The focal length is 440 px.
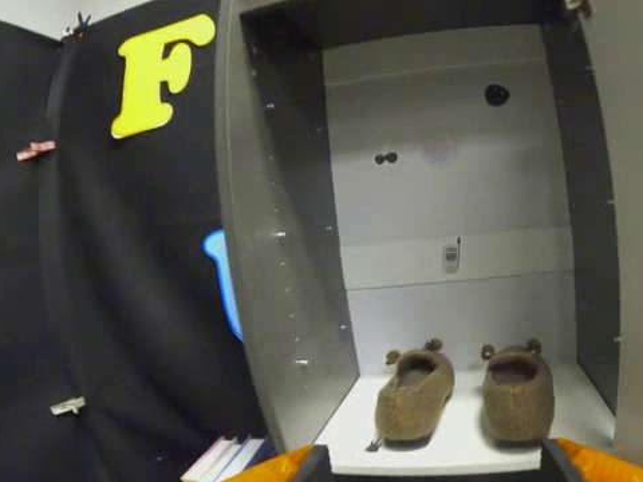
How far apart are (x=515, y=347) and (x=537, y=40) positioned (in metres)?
0.555

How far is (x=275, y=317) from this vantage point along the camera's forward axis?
1.511ft

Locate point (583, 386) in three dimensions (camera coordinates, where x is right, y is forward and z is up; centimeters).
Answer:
(32.6, 45.9, -21.6)

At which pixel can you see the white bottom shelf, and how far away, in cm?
(344,427), 48.4 cm

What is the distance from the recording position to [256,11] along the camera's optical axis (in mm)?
458

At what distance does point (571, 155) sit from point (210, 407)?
36.12 inches

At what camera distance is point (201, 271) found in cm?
95.8

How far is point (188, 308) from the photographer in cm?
95.4

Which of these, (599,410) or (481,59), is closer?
(599,410)

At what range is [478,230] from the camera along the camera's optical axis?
60.8 cm

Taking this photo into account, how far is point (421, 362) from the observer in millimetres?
528

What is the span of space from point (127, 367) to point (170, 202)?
450 mm

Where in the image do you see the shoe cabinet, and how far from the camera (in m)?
(277, 206), 0.503 m

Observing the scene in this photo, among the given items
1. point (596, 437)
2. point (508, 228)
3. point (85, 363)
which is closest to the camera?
point (596, 437)

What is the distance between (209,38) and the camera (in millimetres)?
987

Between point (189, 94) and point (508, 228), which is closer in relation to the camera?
point (508, 228)

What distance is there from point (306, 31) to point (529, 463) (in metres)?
0.680

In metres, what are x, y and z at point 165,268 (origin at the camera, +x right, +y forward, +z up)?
(-0.365, 0.975, -0.066)

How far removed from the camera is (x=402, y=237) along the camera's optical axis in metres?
0.648
